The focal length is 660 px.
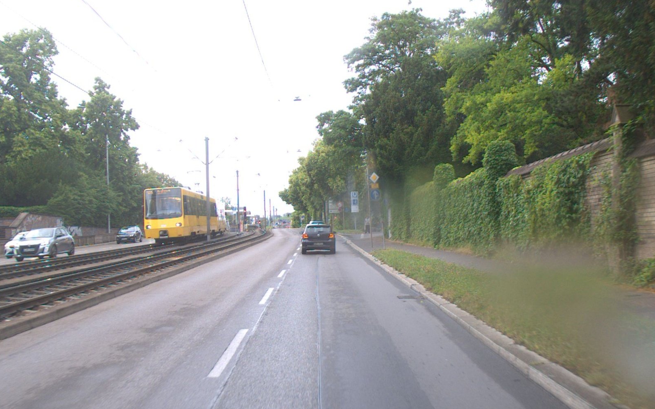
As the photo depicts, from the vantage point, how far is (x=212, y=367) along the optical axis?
7291mm

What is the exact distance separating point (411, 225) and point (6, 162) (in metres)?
49.1

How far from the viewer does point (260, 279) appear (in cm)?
1827

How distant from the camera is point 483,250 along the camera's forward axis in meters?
22.1

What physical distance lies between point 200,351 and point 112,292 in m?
6.07

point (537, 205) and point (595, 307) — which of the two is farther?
point (537, 205)

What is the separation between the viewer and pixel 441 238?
29379mm

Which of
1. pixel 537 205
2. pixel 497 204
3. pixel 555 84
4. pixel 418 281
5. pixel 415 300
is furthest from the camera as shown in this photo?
pixel 555 84

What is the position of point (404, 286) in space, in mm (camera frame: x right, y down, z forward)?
(1854, 1880, 15928)

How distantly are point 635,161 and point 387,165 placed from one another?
25.4 metres

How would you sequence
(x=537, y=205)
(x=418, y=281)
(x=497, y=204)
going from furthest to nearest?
(x=497, y=204), (x=537, y=205), (x=418, y=281)

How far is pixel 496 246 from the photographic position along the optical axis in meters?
21.2

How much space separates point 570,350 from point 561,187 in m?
9.52

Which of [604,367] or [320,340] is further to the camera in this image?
[320,340]

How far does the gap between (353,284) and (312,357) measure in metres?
8.58

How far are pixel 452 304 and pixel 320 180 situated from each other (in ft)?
222

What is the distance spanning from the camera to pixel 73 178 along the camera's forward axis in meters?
60.8

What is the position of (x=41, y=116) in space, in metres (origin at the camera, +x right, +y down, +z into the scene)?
(-27.44, -8.05, 64.23)

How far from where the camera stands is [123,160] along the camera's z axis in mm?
73034

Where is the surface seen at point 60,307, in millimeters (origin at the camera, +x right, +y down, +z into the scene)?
(-4913, 1809, 12224)

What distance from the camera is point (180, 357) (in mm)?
7800

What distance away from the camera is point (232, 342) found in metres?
8.71

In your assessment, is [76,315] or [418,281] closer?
[76,315]
